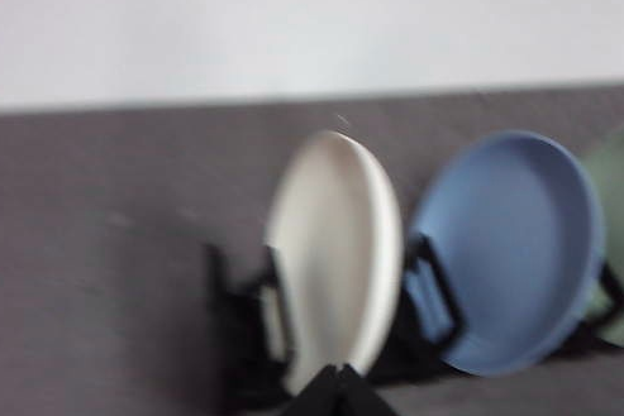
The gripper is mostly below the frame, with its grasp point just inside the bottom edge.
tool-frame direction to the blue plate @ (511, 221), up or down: down
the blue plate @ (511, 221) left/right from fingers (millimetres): right 147
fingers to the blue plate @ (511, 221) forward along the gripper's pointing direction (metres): 0.365
